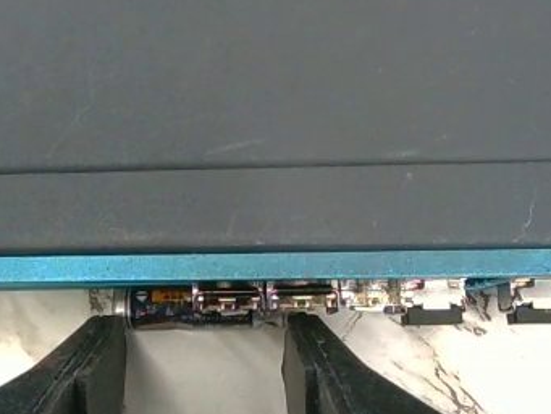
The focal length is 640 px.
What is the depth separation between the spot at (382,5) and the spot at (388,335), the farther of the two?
29 millimetres.
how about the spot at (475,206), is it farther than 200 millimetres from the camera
No.
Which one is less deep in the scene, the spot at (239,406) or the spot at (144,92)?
The spot at (144,92).
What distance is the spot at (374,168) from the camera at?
118 millimetres.
